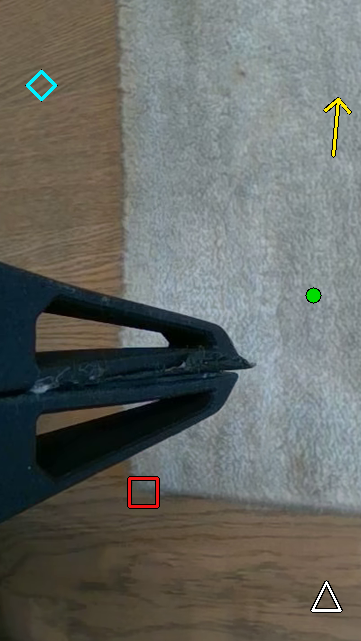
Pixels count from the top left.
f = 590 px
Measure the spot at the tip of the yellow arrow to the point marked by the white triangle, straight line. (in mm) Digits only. 379
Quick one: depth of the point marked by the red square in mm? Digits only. 508
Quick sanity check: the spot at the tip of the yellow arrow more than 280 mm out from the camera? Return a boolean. True
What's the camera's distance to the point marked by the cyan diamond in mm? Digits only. 557
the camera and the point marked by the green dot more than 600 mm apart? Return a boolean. False
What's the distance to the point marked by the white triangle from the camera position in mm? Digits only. 446
